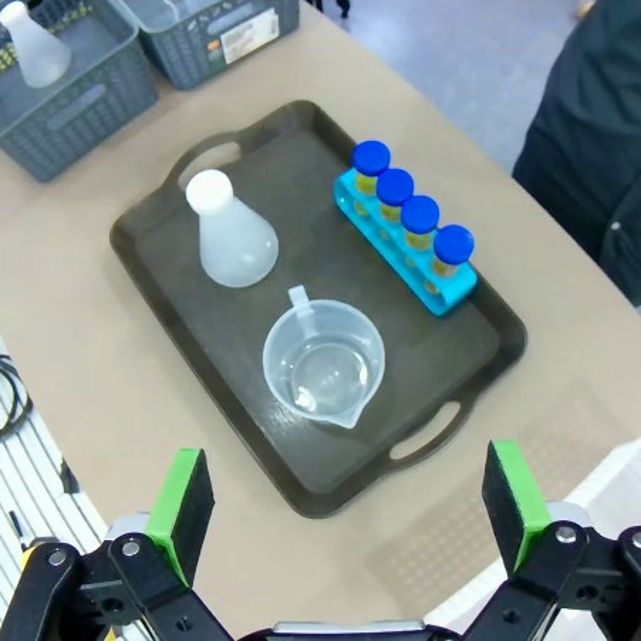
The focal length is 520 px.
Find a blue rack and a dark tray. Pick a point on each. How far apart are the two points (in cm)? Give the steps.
Blue rack: at (439, 293), depth ≈ 50.1 cm
Dark tray: at (445, 360), depth ≈ 51.2 cm
Gap across the image ≈ 6.8 cm
Depth gap = 51.2 − 50.1 = 1.1 cm
Total distance = √(gap across the image² + depth gap²) = √(6.8² + 1.1²) = 6.9 cm
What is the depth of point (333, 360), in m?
0.462
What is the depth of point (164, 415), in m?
0.506
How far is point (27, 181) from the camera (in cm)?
59.7
